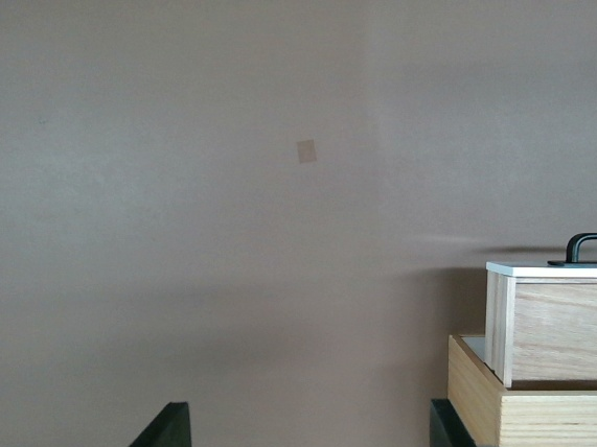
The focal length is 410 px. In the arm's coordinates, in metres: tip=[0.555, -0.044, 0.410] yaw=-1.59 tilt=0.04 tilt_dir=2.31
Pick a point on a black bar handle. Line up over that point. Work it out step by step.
Black bar handle: pixel (575, 242)
Where the gripper would land: (339, 265)
Offset right in the picture ≈ 0.255 m
Offset up in the picture ≈ 0.040 m
Picture right, in the arm's axes = (cos(yaw), sin(yaw)) = (cos(-1.59), sin(-1.59)) = (-0.019, -1.000)
Picture up, in the arm's axes = (-sin(yaw), cos(yaw)) = (1.000, -0.019)
Move = offset right × picture right + offset up × picture up = 0.255 × (-0.019, -1.000) + 0.040 × (1.000, -0.019) = (0.035, -0.256) m
Goal = tip + move = (0.555, -0.044) + (0.035, -0.256) = (0.590, -0.300) m
Length of the move = √(0.035² + (-0.256)²) = 0.258 m
Lined up already (within 0.02 m)? 0.258 ≥ 0.02, so no
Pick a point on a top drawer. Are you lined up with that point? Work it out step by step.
Top drawer: pixel (560, 324)
Where the gripper would land: (339, 265)
Offset right in the picture ≈ 0.232 m
Offset up in the picture ≈ -0.042 m
Picture right, in the arm's axes = (cos(yaw), sin(yaw)) = (cos(-1.59), sin(-1.59)) = (-0.019, -1.000)
Picture up, in the arm's axes = (-sin(yaw), cos(yaw)) = (1.000, -0.019)
Move = offset right × picture right + offset up × picture up = 0.232 × (-0.019, -1.000) + (-0.042) × (1.000, -0.019) = (-0.046, -0.231) m
Goal = tip + move = (0.555, -0.044) + (-0.046, -0.231) = (0.509, -0.275) m
Length of the move = √((-0.046)² + (-0.231)²) = 0.236 m
Lined up (within 0.02 m)? 0.236 ≥ 0.02, so no
